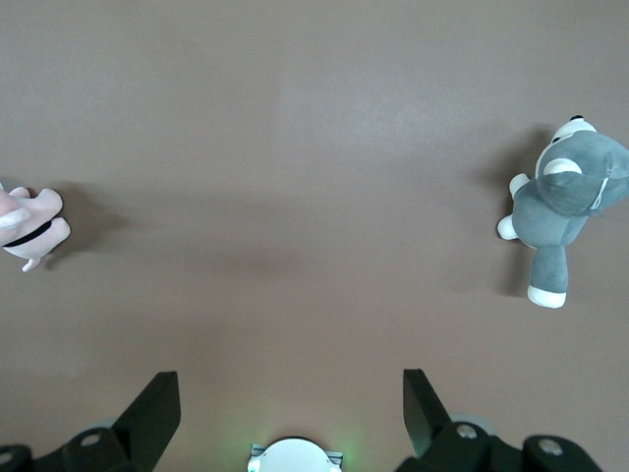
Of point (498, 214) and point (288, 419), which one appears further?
point (288, 419)

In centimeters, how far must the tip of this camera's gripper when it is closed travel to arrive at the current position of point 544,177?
49.1

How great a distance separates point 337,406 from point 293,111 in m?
0.546

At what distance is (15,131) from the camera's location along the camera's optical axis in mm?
621

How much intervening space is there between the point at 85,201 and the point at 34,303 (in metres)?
0.221

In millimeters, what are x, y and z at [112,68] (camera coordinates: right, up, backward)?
(-325, 269, -599)

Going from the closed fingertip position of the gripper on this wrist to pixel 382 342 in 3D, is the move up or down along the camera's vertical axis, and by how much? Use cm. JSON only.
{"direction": "down", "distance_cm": 13.3}

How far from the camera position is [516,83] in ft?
1.960

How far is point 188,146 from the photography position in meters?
0.625

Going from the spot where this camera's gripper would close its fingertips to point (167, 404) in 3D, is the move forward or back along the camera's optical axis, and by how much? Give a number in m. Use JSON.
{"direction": "back", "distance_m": 0.026}

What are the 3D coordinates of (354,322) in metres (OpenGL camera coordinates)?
(0.068, -0.153, -0.689)

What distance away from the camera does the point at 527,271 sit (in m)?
0.665

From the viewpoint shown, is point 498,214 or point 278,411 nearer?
point 498,214

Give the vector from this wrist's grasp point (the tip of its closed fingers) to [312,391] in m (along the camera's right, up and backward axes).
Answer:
(0.002, -0.234, -0.558)

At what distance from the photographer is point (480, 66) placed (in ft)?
1.945

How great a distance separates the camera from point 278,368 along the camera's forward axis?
712 millimetres

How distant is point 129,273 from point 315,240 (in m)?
0.338

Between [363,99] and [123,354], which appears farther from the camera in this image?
[123,354]

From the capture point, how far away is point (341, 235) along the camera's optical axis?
655 mm

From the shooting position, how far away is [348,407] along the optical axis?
28.70 inches

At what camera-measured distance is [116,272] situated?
0.674 metres

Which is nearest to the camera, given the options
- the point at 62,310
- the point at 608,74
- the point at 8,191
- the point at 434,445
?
the point at 434,445

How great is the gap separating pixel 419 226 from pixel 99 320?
23.63 inches

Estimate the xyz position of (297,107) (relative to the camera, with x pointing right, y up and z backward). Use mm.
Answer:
(-31, 209, -610)

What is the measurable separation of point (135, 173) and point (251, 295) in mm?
286

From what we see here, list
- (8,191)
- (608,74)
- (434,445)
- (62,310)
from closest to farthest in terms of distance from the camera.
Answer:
(434,445)
(608,74)
(8,191)
(62,310)

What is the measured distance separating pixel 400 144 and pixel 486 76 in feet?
0.550
